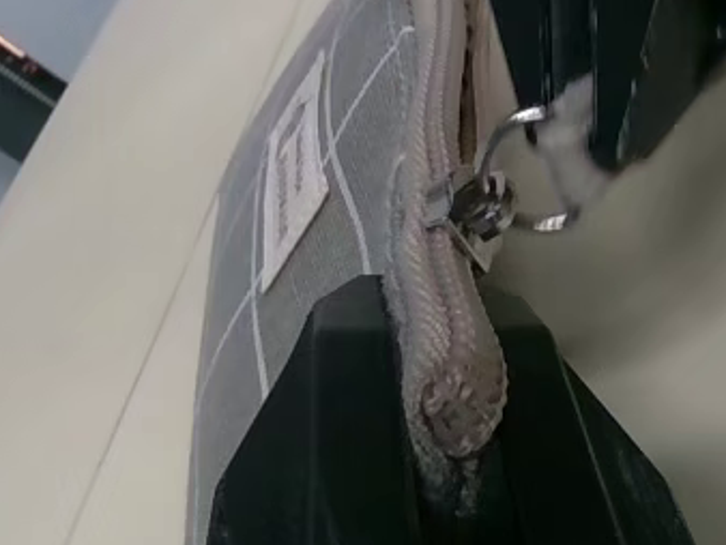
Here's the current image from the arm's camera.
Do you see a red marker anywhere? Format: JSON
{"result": false}
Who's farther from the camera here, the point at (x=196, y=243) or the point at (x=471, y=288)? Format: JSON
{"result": "point at (x=196, y=243)"}
